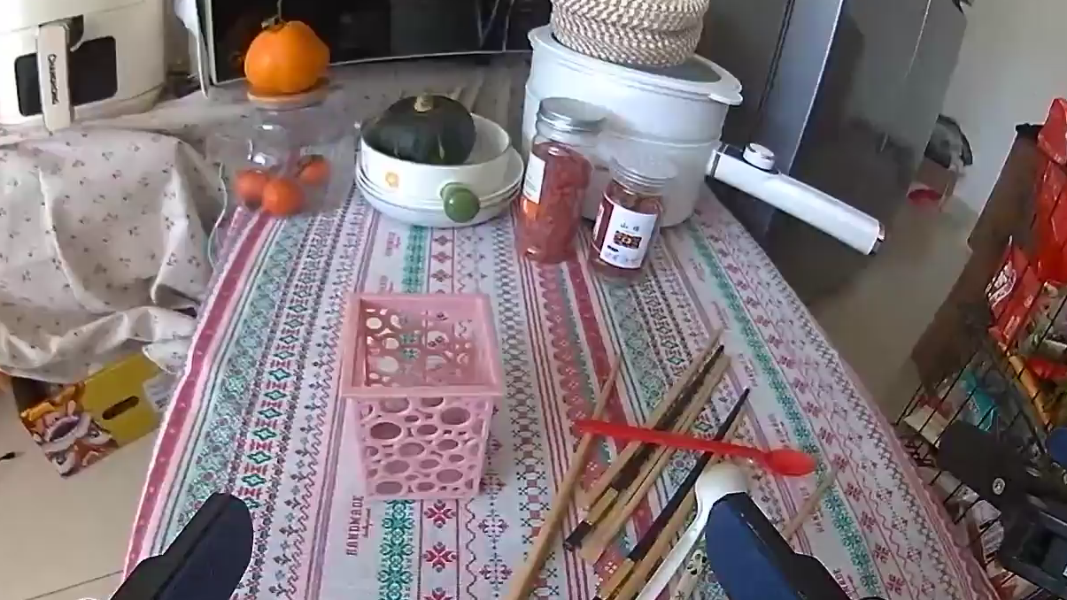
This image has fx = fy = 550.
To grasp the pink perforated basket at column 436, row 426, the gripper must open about 3in.
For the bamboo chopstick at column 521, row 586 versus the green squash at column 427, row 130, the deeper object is the green squash.
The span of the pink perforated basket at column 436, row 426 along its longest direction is 5in.
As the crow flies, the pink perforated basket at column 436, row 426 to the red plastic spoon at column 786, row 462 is 10in.
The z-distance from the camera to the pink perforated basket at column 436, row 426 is 11in.
